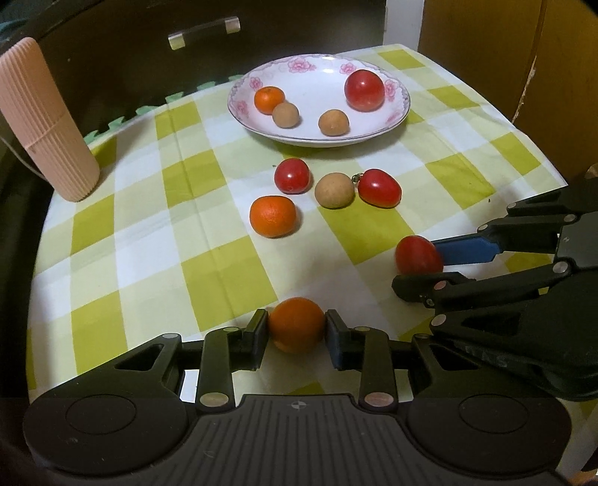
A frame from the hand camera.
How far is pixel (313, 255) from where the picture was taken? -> The camera is 19.6 centimetres from pixel (313, 255).
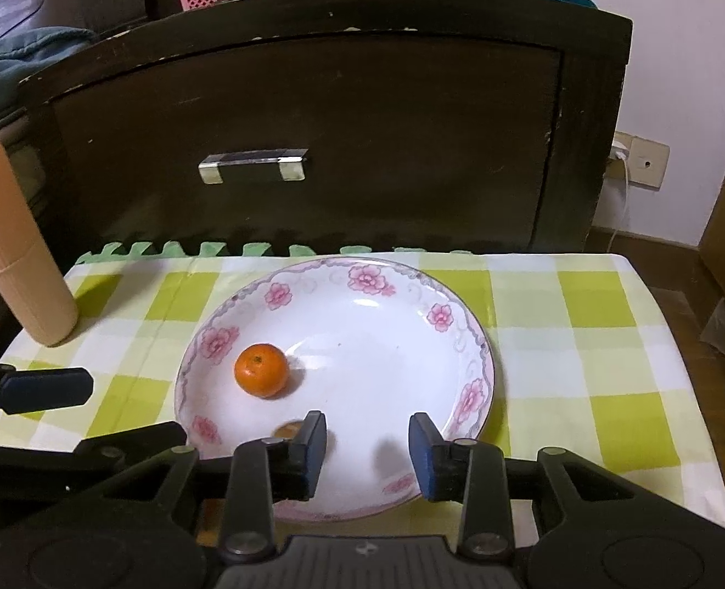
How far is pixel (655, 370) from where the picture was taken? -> The camera is 23.0 centimetres from pixel (655, 370).
